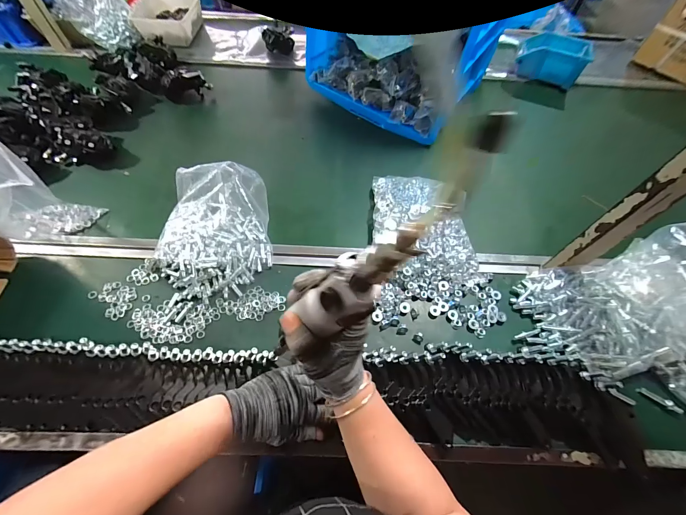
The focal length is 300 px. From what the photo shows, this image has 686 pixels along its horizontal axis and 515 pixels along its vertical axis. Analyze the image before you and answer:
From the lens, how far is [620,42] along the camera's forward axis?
109.1 cm

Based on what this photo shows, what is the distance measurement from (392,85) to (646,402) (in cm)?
76.1

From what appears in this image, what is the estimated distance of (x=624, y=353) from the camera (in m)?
0.460

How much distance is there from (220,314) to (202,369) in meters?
0.092

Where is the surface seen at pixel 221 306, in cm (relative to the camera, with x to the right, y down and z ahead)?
(-20.0, 8.1, 50.2)

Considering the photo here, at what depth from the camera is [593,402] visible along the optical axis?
434 millimetres

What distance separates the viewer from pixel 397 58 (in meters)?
0.731

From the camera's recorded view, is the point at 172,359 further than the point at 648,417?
No

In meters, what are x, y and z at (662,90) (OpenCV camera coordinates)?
(0.811, -0.424, 0.772)

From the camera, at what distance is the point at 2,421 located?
0.405m

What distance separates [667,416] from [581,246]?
282 millimetres

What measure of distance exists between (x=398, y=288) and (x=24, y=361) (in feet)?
1.824

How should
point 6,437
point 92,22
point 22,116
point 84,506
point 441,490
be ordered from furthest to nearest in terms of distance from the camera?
point 92,22 > point 22,116 > point 6,437 > point 441,490 > point 84,506

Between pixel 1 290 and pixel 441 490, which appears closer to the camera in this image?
pixel 441 490

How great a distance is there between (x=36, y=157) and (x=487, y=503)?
1.498 metres

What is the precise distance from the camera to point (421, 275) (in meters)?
0.525

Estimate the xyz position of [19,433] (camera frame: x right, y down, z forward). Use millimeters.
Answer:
(-427, 233, 402)

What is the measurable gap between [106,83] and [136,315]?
0.590 m

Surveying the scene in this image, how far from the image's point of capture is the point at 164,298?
0.506 metres

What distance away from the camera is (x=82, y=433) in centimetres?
41.5

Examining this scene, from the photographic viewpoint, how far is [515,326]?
0.502 meters

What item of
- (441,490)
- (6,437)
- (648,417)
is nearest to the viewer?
(441,490)

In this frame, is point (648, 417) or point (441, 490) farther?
point (648, 417)
